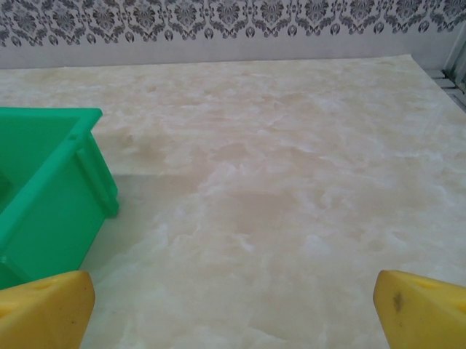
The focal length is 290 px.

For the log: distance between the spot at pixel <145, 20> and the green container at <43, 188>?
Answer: Around 0.35 m.
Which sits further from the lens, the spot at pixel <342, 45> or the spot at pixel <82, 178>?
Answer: The spot at pixel <342, 45> is the more distant one.
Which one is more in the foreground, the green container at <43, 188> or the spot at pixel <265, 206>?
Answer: The closer one is the green container at <43, 188>.
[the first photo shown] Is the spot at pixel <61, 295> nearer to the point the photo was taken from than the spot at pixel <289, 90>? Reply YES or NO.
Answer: YES
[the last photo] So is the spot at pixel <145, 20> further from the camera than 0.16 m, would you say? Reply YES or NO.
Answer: YES
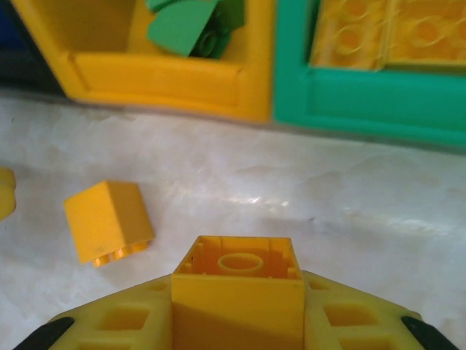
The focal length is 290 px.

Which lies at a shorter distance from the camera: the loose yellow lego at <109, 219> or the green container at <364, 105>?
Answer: Looks like the green container.
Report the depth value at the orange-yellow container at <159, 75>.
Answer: Around 0.14 m.
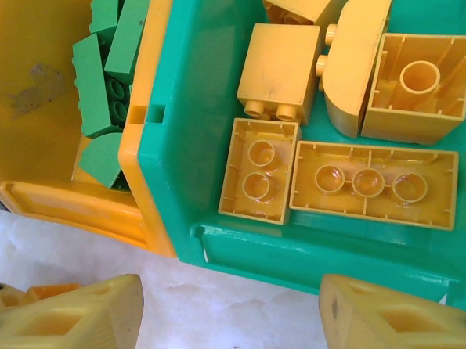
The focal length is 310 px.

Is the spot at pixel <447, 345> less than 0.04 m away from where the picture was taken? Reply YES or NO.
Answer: NO
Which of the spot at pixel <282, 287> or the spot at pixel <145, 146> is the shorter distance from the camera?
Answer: The spot at pixel <145, 146> sits closer.
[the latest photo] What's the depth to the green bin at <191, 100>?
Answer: I'd say 0.11 m.
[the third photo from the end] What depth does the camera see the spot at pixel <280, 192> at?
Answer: That's 0.24 m.
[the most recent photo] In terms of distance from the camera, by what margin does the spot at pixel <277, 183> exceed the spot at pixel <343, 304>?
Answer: About 0.07 m.
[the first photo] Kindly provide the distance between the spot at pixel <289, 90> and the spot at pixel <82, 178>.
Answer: Looks like 0.27 m.
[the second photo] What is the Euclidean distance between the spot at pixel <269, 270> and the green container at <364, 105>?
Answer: It comes to 0.08 m.
